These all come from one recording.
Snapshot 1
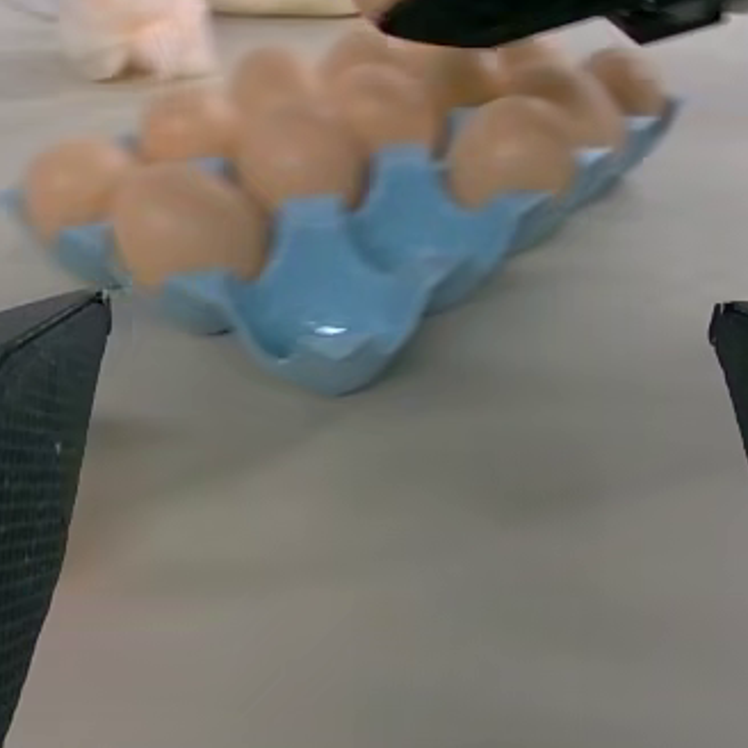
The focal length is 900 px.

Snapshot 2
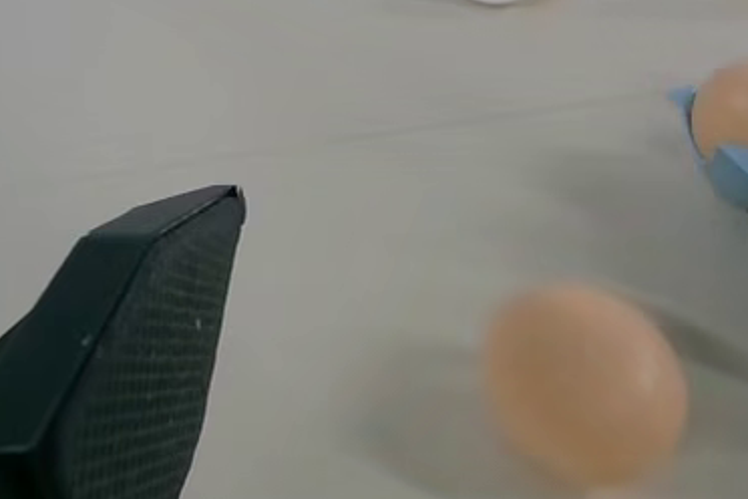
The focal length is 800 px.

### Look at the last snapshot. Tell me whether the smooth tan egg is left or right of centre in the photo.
right

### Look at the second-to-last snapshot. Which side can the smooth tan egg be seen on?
left

